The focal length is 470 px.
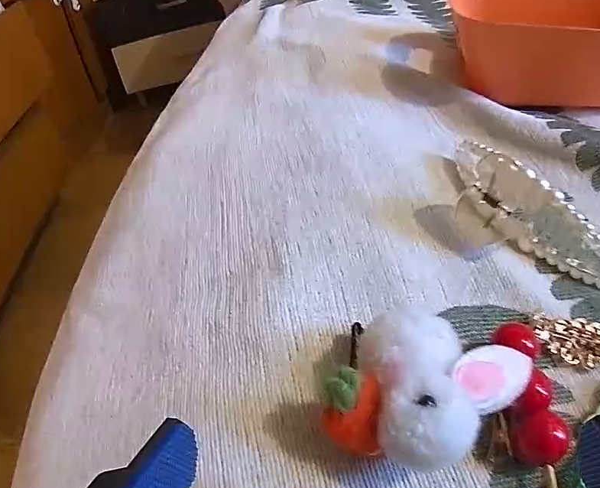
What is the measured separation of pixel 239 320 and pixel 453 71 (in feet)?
0.834

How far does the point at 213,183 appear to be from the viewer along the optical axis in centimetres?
28.1

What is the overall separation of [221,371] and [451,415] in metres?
0.094

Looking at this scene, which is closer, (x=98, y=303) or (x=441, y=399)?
(x=441, y=399)

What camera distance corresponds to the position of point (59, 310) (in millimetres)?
851

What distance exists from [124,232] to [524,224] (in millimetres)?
228

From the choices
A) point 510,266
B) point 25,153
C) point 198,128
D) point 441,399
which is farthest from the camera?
point 25,153

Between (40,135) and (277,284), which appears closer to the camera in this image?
(277,284)

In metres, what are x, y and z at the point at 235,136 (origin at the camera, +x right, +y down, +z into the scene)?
(-0.045, -0.073, 0.315)

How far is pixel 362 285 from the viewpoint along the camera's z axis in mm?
195

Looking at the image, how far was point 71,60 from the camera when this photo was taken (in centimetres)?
124.3

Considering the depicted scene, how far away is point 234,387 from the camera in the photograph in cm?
17.1

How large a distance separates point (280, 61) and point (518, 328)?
32.6cm

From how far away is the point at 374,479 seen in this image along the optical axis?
13.9 centimetres

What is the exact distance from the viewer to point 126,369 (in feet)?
0.648

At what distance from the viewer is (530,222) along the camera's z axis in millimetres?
198

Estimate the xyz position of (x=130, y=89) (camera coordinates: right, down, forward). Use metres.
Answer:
(-0.564, -0.506, 1.419)

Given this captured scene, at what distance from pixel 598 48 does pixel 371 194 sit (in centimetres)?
18.0

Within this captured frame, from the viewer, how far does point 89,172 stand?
1216 mm

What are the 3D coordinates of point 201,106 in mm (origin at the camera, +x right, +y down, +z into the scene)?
(-84, -114, 378)

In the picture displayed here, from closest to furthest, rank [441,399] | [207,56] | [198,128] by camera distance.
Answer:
1. [441,399]
2. [198,128]
3. [207,56]

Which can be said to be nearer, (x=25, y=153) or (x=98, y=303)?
(x=98, y=303)

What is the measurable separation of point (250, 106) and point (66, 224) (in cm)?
89.1
